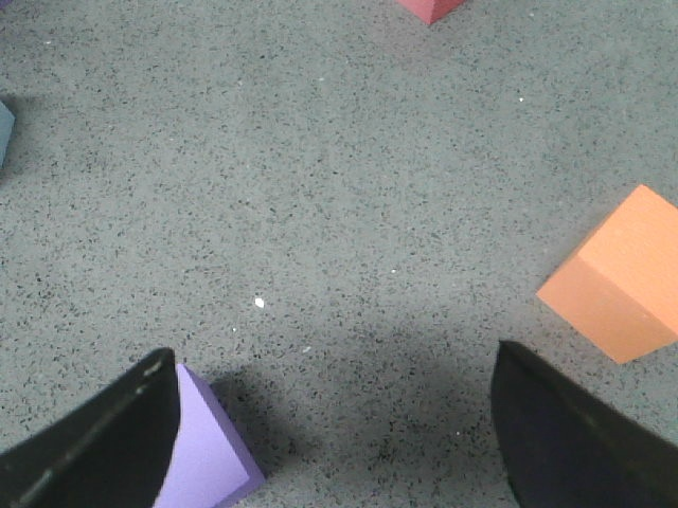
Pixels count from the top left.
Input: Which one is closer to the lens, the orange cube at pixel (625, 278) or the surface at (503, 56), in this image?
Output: The orange cube at pixel (625, 278).
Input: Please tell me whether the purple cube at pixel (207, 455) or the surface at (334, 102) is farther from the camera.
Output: The surface at (334, 102).
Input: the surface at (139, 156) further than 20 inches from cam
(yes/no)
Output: No.
